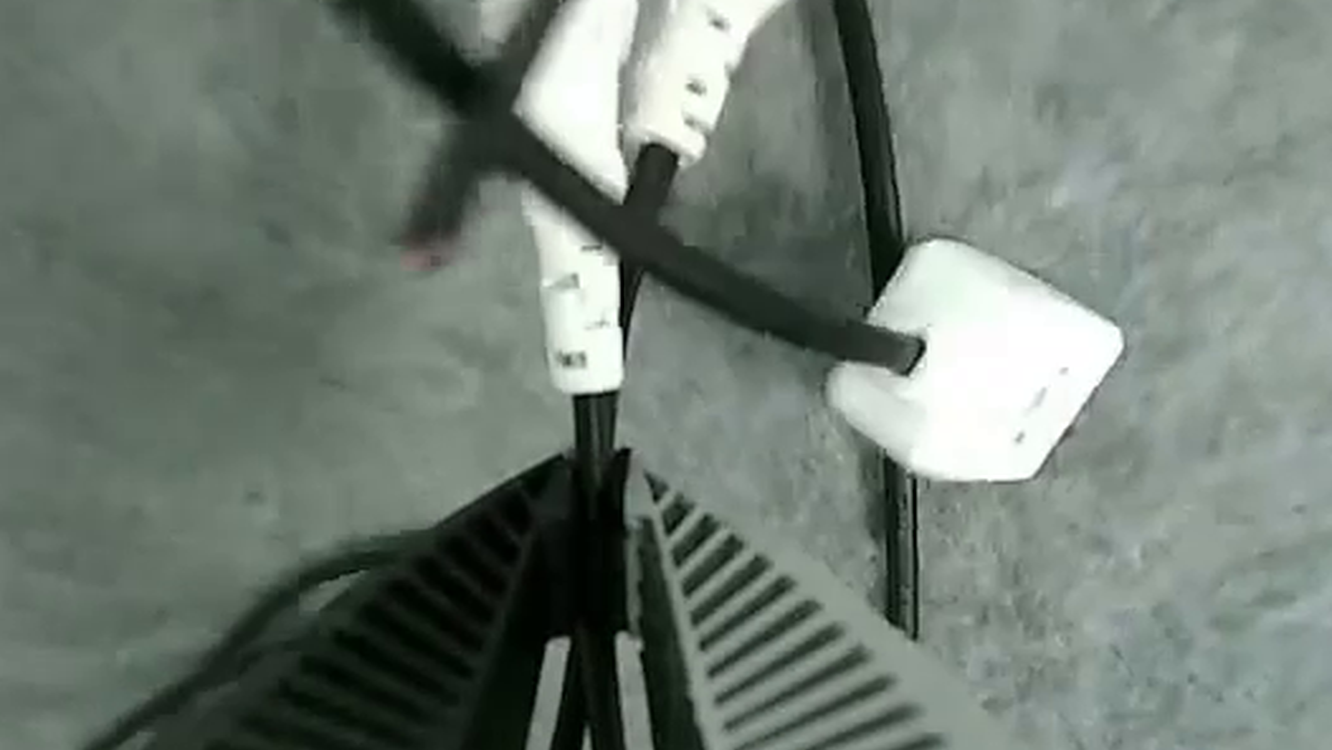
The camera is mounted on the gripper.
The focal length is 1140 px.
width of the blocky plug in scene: 0.033 m
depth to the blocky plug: 0.164 m
